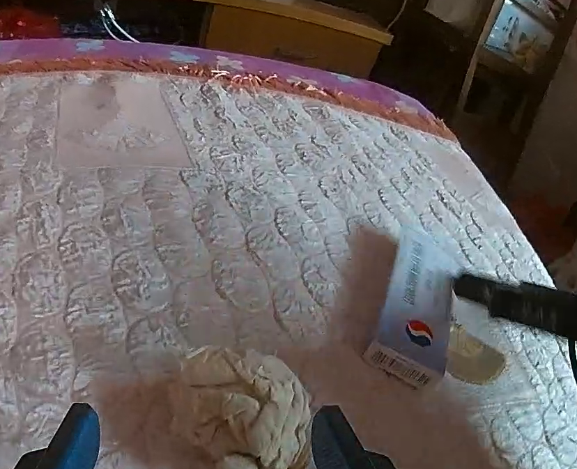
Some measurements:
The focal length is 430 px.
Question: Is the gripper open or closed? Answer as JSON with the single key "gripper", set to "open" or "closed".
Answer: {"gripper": "open"}

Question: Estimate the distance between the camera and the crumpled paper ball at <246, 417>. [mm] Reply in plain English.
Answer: From the lens, the crumpled paper ball at <246, 417> is about 140 mm away.

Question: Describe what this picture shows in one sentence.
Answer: A crumpled pale ball and a light-coloured item with a Pepsi logo lie on a pale quilted surface, with the dark tips of a gripper at the bottom edge and wooden furniture in the background.

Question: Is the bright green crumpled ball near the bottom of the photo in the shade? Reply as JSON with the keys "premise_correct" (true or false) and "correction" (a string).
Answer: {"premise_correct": false, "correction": "The crumpled ball is not bright green; it is a pale cream or beige colour."}

